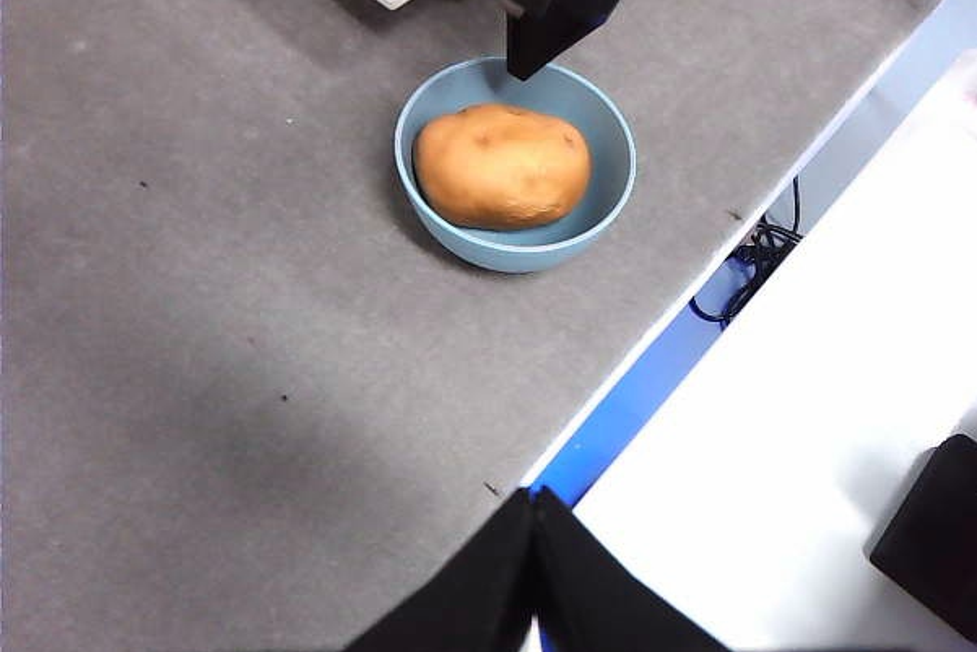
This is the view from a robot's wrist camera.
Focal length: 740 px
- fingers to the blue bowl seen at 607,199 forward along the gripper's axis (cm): 28
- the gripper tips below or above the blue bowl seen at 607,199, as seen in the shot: below
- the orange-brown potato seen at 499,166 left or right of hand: left
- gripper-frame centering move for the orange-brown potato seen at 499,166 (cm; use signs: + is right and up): -2, +3
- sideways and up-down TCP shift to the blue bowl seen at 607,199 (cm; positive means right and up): +4, +2
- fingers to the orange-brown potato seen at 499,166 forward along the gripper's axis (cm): 28
